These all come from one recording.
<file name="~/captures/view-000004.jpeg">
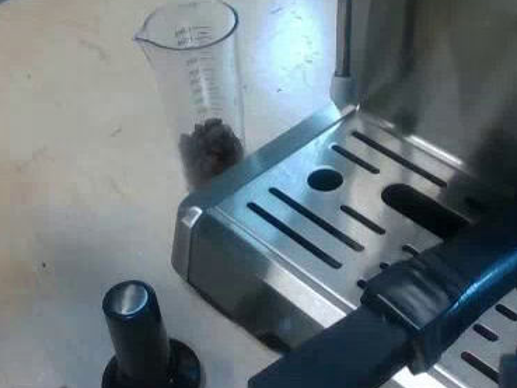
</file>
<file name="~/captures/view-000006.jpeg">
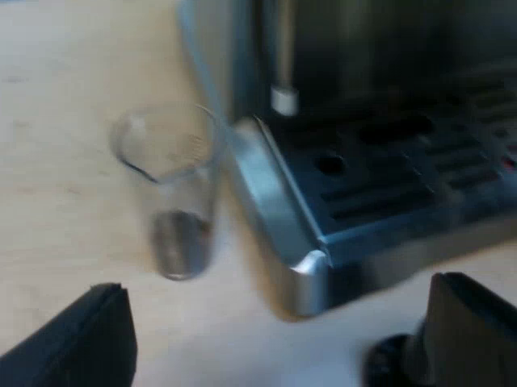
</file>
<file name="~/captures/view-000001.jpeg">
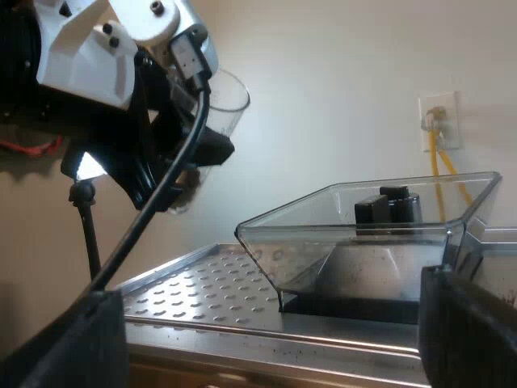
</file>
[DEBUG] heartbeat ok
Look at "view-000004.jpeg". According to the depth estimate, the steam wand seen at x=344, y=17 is 437 mm from the camera.
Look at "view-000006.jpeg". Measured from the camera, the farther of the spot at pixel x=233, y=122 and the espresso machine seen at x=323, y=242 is the spot at pixel x=233, y=122.
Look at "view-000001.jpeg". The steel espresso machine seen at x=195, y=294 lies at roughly 380 mm from the camera.
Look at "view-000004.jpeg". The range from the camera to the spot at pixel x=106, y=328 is 464 mm.
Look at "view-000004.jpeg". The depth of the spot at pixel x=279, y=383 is 239 mm.
